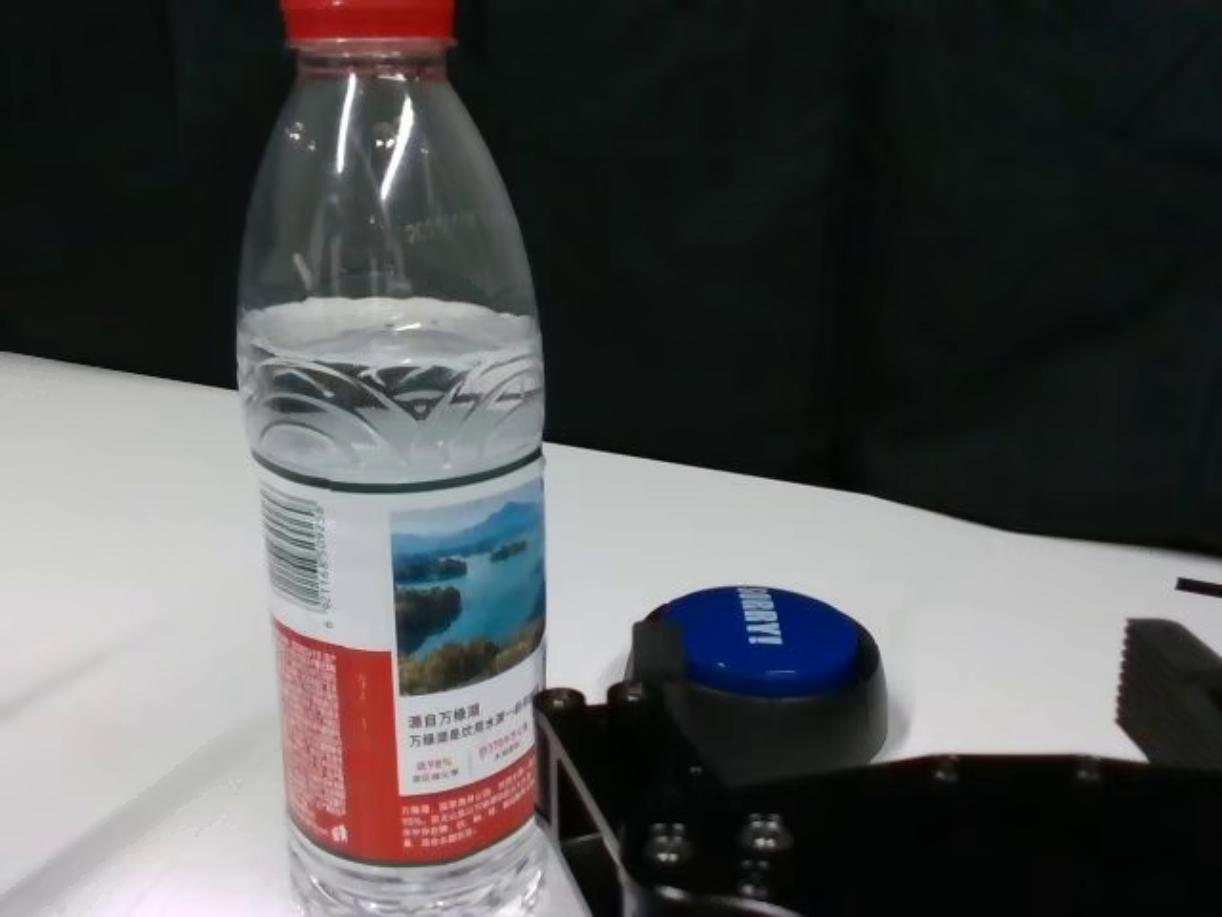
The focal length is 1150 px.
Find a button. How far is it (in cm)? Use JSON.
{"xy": [764, 669], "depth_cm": 34.7}
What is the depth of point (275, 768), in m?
0.356
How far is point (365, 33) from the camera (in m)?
0.213
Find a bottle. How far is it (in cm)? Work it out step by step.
Location: (392, 499)
Endpoints: (255, 460), (544, 457)
Size in the image = sqrt((544 - 255)**2 + (460 - 457)**2) = 289 px
True size ~ 5.9 cm
Depth = focal length * true size / size in the image = 1150 * 5.9 / 289 = 23.5 cm
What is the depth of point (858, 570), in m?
0.510
